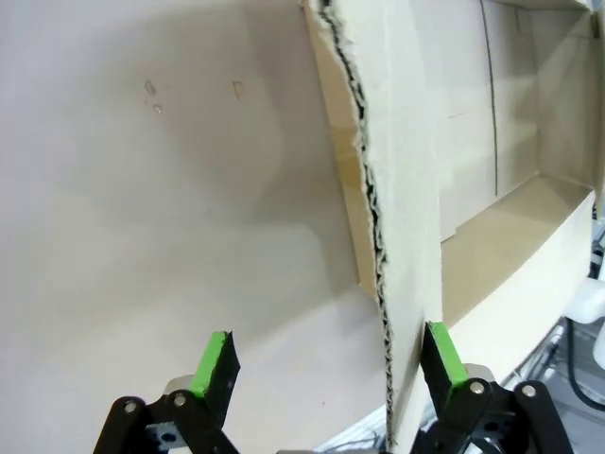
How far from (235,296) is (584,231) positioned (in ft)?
1.440

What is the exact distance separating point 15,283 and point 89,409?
124 mm

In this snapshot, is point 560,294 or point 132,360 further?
point 560,294

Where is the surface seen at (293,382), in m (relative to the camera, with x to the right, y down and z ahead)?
(-0.016, 0.137, 0.320)

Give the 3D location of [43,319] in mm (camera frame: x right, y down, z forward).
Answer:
(-188, 53, 186)

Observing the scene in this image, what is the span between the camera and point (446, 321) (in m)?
0.245

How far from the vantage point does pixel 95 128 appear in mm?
171

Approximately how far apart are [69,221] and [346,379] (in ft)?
1.018

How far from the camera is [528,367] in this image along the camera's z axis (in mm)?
882

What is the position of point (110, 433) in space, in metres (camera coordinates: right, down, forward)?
(-0.059, 0.056, 0.078)

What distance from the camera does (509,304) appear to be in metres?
0.276

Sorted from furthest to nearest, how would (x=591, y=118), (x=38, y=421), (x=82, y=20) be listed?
1. (x=591, y=118)
2. (x=38, y=421)
3. (x=82, y=20)

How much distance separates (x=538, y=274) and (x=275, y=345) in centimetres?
27.0

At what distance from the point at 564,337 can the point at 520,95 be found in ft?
3.434

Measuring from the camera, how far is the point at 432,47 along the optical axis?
10.31 inches

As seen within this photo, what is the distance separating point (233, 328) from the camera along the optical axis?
0.266m

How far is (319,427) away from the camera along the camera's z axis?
370 mm

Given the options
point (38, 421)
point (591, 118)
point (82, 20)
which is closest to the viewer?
point (82, 20)

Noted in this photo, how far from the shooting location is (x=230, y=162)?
0.221 meters

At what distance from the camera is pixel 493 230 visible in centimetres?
33.3

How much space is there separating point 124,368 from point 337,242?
203mm

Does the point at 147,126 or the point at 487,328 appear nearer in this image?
the point at 147,126

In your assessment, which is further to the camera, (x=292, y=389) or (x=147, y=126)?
(x=292, y=389)
